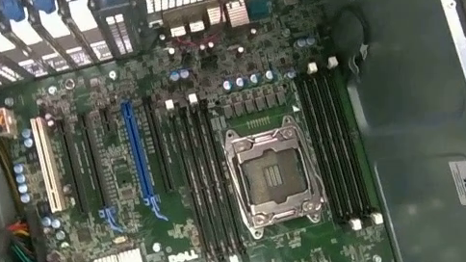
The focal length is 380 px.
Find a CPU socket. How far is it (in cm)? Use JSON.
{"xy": [275, 178], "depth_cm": 35.2}
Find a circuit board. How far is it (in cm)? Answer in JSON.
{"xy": [138, 127], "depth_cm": 35.3}
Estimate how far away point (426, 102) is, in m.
0.26
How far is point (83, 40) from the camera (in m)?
0.29
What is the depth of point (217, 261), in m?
0.34
